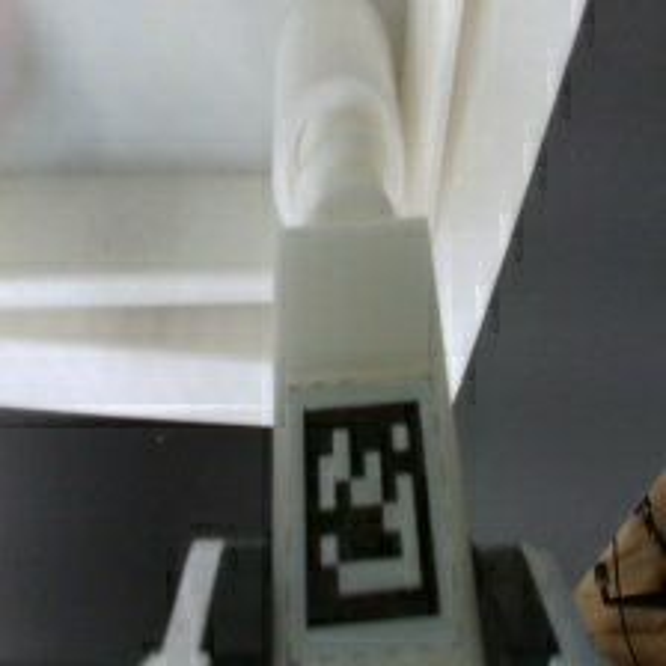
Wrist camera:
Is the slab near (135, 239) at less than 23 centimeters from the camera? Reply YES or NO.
YES

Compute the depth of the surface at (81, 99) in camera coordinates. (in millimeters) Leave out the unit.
137

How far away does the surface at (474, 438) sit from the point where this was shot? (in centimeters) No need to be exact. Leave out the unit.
23

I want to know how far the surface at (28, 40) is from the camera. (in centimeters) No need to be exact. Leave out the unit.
13

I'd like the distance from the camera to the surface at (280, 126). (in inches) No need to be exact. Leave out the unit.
4

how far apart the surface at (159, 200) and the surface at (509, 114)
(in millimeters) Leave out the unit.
99

